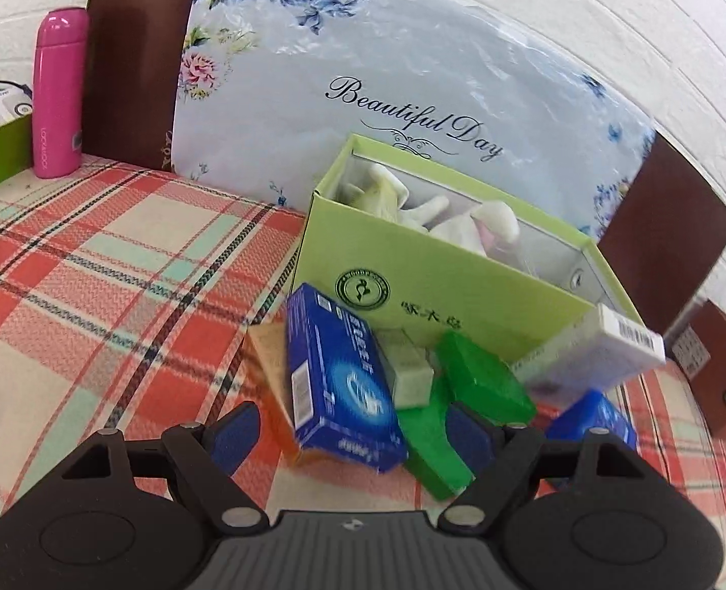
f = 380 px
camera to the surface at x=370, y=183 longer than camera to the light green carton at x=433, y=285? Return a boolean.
true
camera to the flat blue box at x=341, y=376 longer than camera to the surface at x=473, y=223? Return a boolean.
false
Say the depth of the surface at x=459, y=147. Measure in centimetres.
33.3
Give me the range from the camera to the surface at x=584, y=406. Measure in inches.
8.5
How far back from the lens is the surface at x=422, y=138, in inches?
13.1
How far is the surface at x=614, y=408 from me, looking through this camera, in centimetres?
21.8
